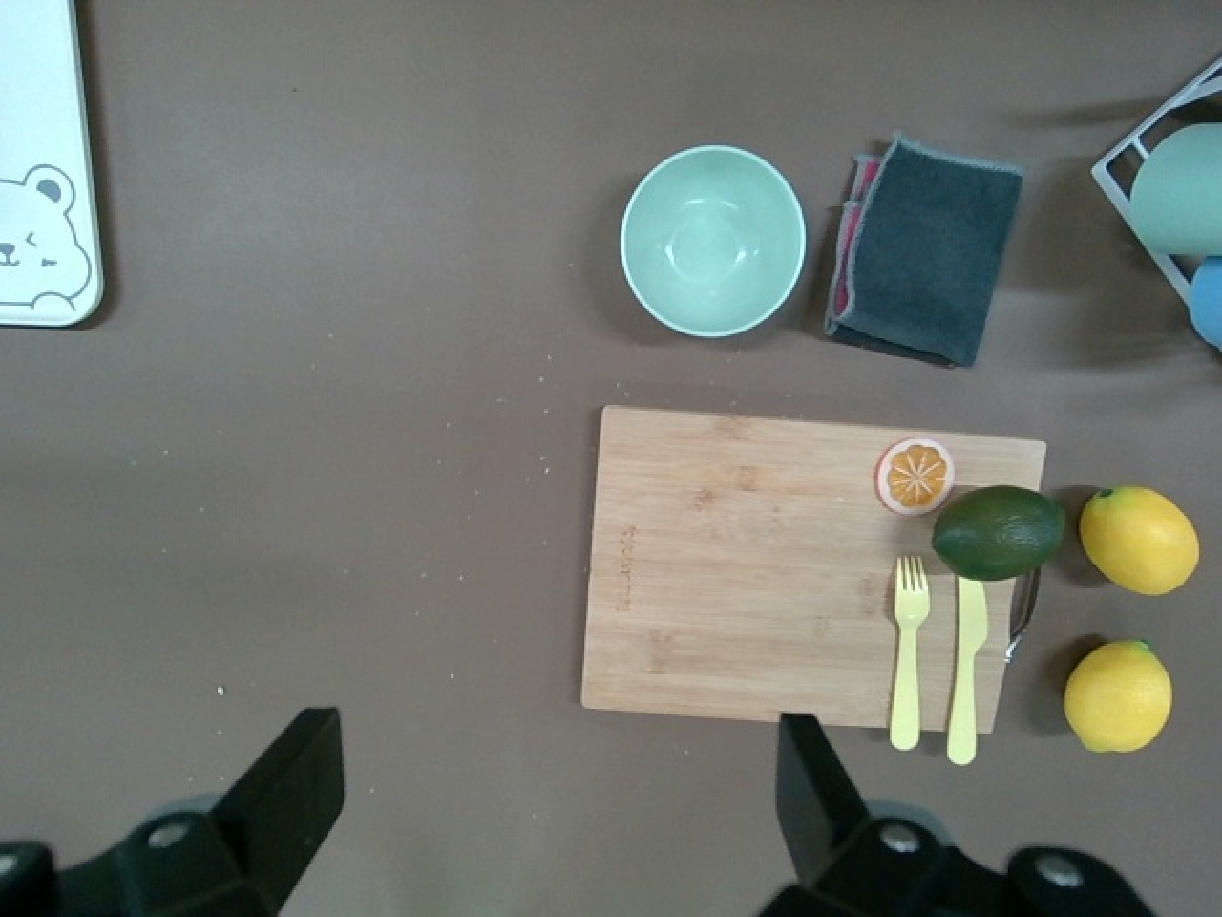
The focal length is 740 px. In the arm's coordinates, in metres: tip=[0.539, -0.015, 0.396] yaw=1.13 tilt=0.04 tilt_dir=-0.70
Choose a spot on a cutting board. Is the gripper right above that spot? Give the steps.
Cutting board: pixel (745, 553)
Spot straight below the gripper: (601, 460)
Error right in the picture ≈ 0.107 m
Error up in the picture ≈ -0.071 m
Picture right, in the arm's axes = (cos(yaw), sin(yaw)) = (cos(1.13), sin(1.13)) = (0.427, 0.904)
Picture up, in the arm's axes = (-sin(yaw), cos(yaw)) = (-0.904, 0.427)
Move = error right × picture right + error up × picture up = 0.107 × (0.427, 0.904) + (-0.071) × (-0.904, 0.427) = (0.110, 0.066) m
Goal = tip + move = (0.539, -0.015) + (0.110, 0.066) = (0.649, 0.051) m
Distance to move = √(0.110² + 0.066²) = 0.128 m
Lined up (within 0.02 m)? 0.128 ≥ 0.02, so no
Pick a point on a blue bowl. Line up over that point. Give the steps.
Blue bowl: pixel (715, 230)
Spot straight below the gripper: (601, 460)
Error right in the picture ≈ 0.081 m
Error up in the picture ≈ 0.162 m
Picture right, in the arm's axes = (cos(yaw), sin(yaw)) = (cos(1.13), sin(1.13)) = (0.427, 0.904)
Picture up, in the arm's axes = (-sin(yaw), cos(yaw)) = (-0.904, 0.427)
Move = error right × picture right + error up × picture up = 0.081 × (0.427, 0.904) + 0.162 × (-0.904, 0.427) = (-0.112, 0.142) m
Goal = tip + move = (0.539, -0.015) + (-0.112, 0.142) = (0.427, 0.127) m
Distance to move = √((-0.112)² + 0.142²) = 0.181 m
Lined up to begin with (within 0.02 m)? 0.181 ≥ 0.02, so no
